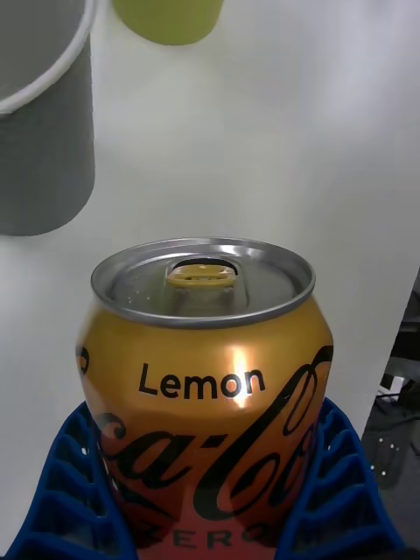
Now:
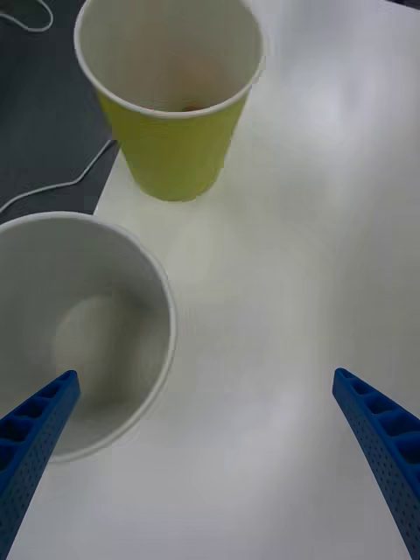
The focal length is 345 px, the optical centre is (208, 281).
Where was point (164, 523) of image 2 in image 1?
[41, 386]
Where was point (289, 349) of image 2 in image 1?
[243, 235]
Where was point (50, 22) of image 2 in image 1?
out of view
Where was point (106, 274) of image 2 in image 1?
[35, 50]
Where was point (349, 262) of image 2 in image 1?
[334, 165]
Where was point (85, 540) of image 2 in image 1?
out of view
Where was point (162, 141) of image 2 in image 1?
out of view
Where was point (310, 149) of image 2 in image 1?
[321, 38]
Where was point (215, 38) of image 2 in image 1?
out of view
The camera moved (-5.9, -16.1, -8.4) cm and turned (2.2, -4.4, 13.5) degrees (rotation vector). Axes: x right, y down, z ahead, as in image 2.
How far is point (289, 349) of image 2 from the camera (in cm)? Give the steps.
In image 1: (243, 235)
Lens distortion: small
Corrected for the turn = (243, 235) rotated by (-2.2, 4.4, -13.5) degrees = (259, 238)
Disparity in y = 238 - 349 = -111 px
Pixels from centre = 238 - 281 = -43 px
Depth = (focal length * move down - pixels from centre * move ahead) / disparity = (345 * (-16.1) - (-43) * (-8.4)) / (-111) = (-5554.5 - 361.2) / (-111) = -5915.7 / (-111) = 53.3 cm
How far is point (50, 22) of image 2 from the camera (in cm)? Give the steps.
In image 1: out of view, so can't triangulate
Estimated depth ≈ 161.5 cm
